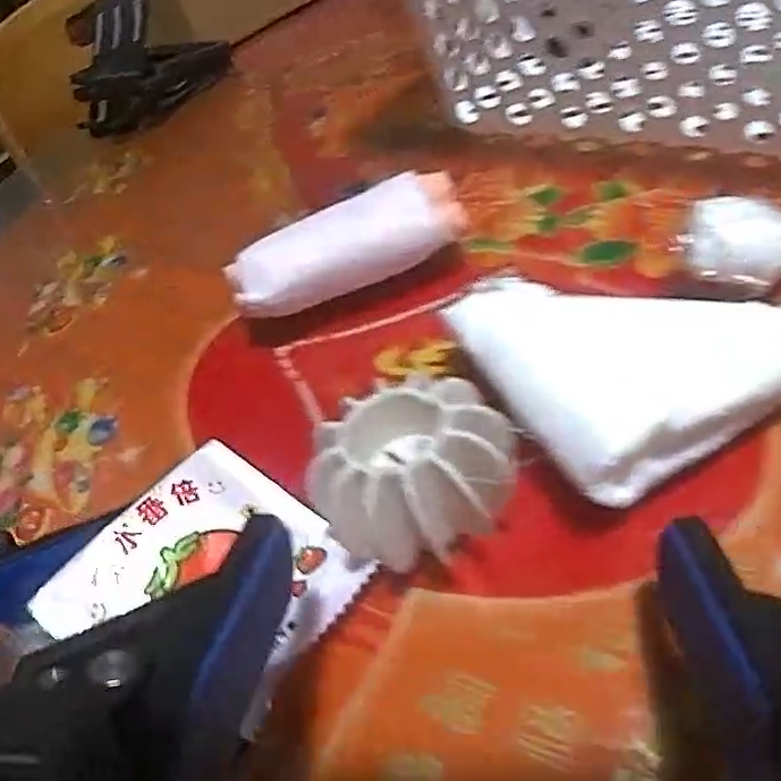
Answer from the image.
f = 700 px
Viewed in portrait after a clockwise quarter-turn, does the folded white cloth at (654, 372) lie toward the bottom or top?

bottom

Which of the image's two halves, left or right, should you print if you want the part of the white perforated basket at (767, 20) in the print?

right

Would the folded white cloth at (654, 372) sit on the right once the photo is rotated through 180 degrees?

no

